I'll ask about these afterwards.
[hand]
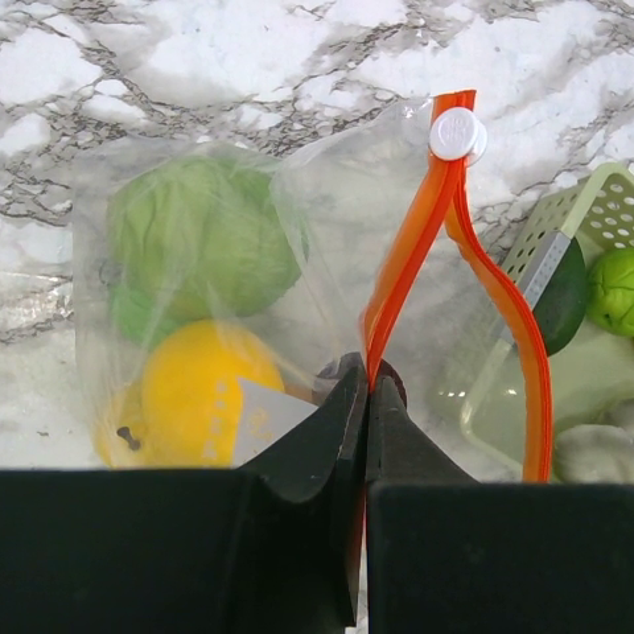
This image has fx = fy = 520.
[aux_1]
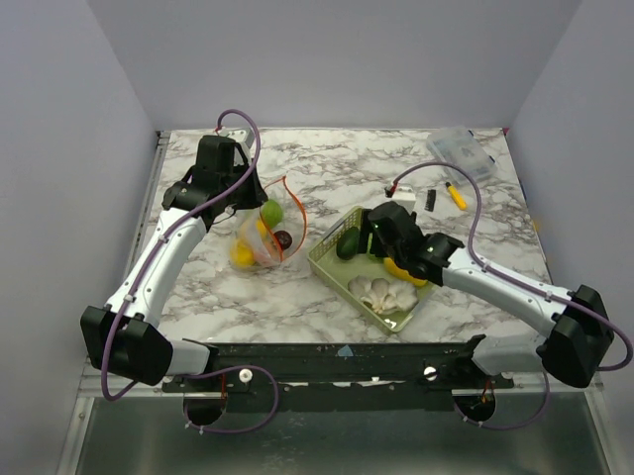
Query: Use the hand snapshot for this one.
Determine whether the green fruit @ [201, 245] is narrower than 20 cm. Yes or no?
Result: Yes.
